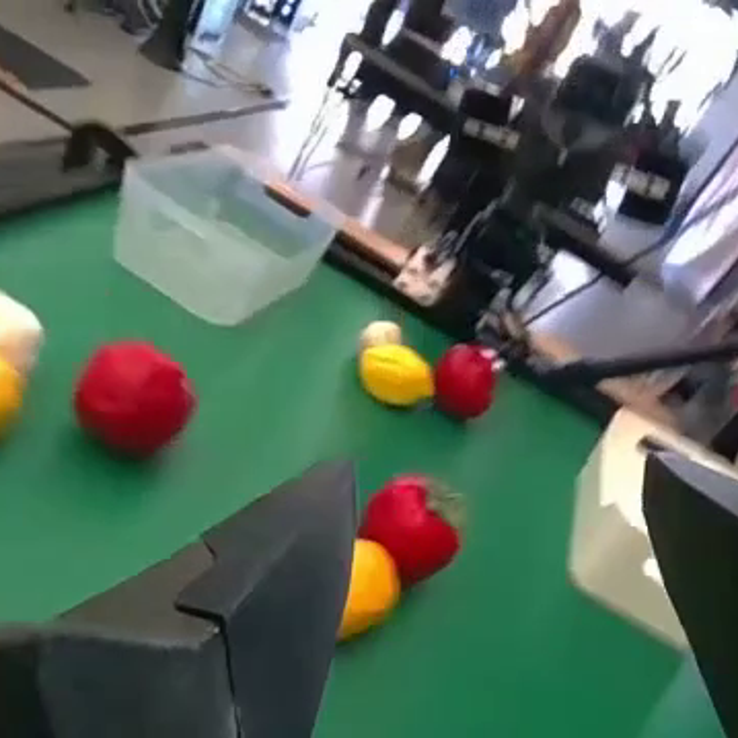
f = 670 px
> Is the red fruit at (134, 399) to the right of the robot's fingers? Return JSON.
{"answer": false}
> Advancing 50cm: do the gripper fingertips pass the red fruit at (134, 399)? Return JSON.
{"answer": true}
